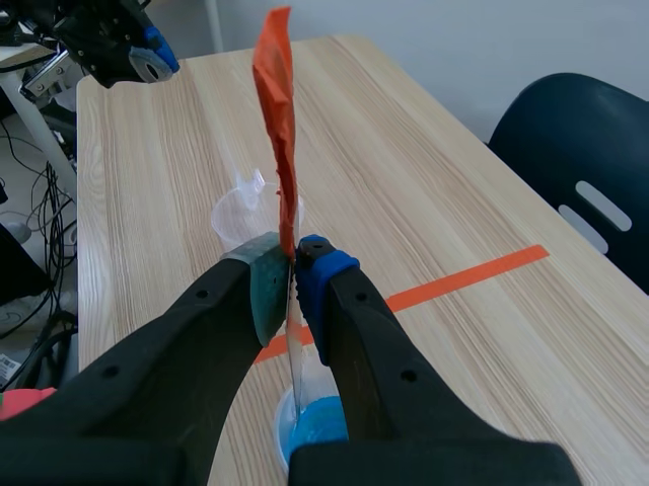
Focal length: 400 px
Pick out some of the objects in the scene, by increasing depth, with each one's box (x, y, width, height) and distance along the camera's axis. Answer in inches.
- red object: [253, 7, 45, 251]; 3.3 in
- clear plastic cup: [274, 348, 74, 126]; 12.7 in
- clear plastic cup: [211, 169, 93, 82]; 17.2 in
- orange tape strip: [255, 245, 294, 117]; 17.6 in
- black plastic chair: [489, 74, 160, 219]; 25.9 in

